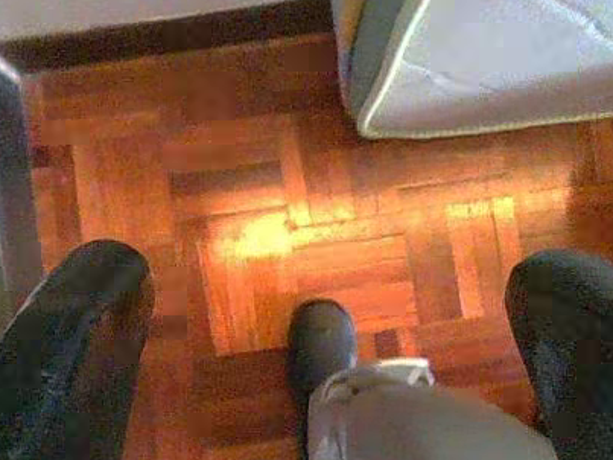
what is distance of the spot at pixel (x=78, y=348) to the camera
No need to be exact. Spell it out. Seven centimetres
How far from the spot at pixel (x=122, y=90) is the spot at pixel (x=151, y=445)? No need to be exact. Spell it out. Thirty-nine centimetres
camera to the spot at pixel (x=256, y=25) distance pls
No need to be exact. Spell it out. Sixty-four centimetres
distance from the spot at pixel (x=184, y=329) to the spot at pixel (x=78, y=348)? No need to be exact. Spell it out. Sixty-two centimetres
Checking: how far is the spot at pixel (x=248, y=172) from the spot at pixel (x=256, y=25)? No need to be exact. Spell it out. Fifteen centimetres
